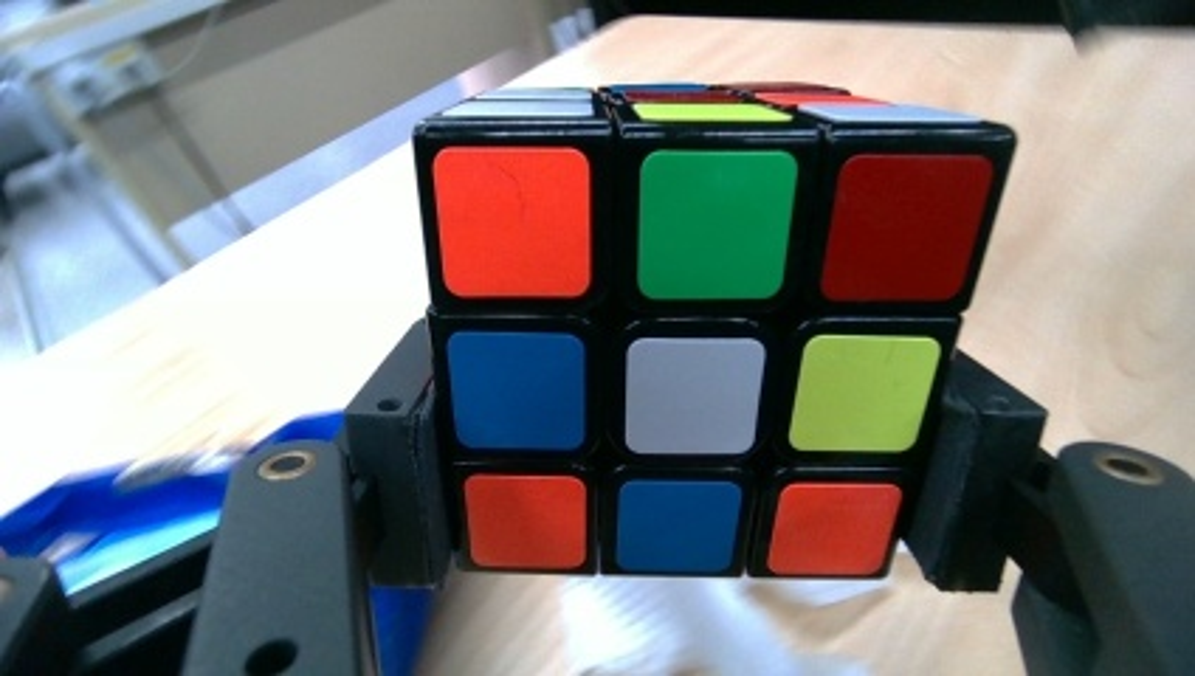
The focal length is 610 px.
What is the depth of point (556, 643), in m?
0.176
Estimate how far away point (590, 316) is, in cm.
7.1
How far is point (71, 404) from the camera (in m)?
0.327
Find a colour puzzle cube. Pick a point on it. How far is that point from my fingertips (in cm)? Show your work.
Where the fingertips would meet: at (648, 378), depth ≈ 11.4 cm
Colour puzzle cube: at (708, 243), depth ≈ 6.7 cm
Ahead = object depth - fingertip depth = 6.7 - 11.4 = -4.7 cm
Right of the fingertips ≈ 0.3 cm
Down from the fingertips ≈ -1.8 cm
Distance = √(ahead² + right² + down²) = √((-4.7)² + 0.3² + (-1.8)²) = 5.0 cm
